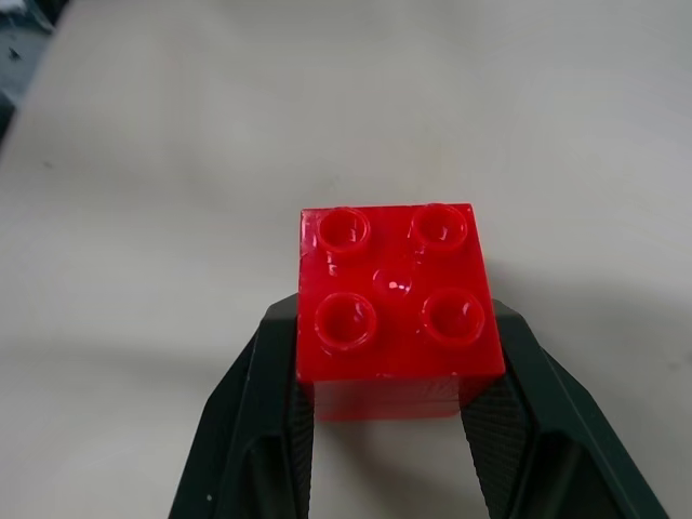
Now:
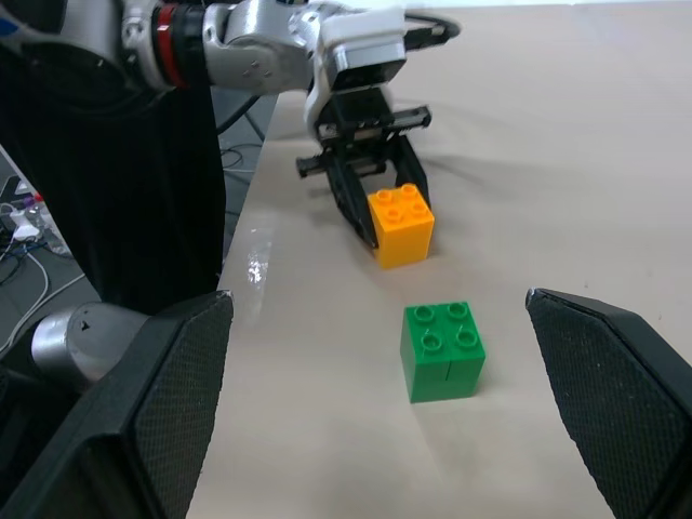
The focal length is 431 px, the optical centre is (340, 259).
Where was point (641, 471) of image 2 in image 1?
on the gripper
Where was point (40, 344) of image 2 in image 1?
out of view
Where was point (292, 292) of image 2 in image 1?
out of view
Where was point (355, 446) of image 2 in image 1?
[258, 137]
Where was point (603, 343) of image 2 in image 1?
on the gripper
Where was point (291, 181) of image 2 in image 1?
out of view
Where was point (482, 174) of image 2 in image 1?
out of view
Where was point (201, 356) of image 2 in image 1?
on the gripper
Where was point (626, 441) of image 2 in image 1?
on the gripper
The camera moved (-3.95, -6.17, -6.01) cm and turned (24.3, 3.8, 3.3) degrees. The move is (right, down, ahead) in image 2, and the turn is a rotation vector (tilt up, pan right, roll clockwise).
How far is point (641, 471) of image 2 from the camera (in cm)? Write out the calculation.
Same point in image 1: it moves with the camera, so can't triangulate
Estimated depth ≈ 6.5 cm
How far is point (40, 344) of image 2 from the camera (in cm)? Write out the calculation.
Same point in image 1: out of view, so can't triangulate
Estimated depth ≈ 36.7 cm
